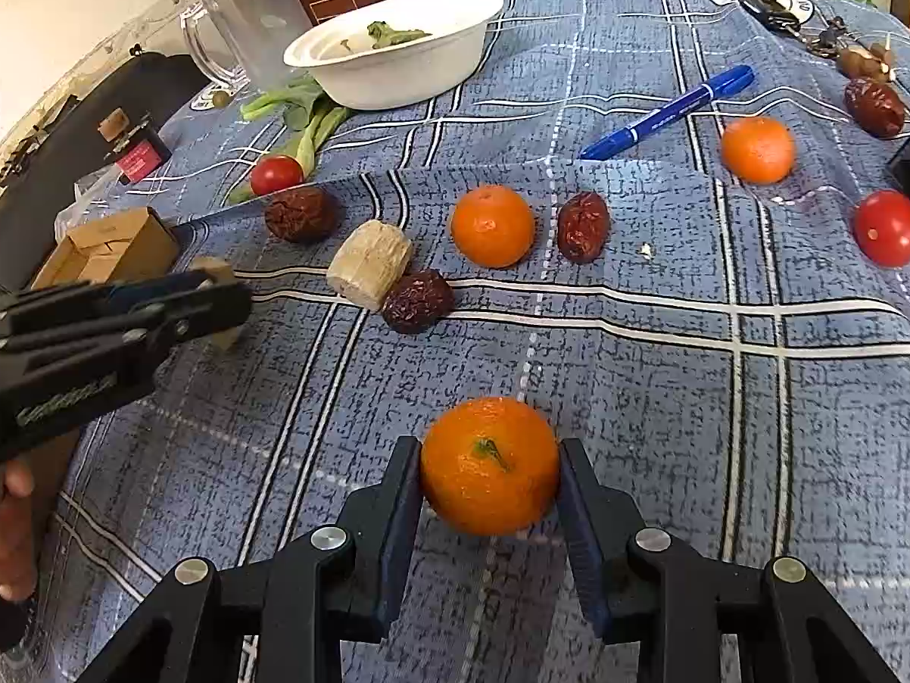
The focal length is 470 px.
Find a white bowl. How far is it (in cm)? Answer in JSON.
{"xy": [367, 77], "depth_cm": 24.5}
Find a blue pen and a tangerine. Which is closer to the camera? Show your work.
Blue pen: pixel (737, 77), depth ≈ 20.9 cm
Tangerine: pixel (489, 456), depth ≈ 10.2 cm
Depths: 10.2 < 20.9
Closer: tangerine
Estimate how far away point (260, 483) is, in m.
0.15
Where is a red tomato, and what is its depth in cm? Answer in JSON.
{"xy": [274, 173], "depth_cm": 23.8}
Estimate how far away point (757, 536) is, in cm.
10.1
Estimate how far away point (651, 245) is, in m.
0.17
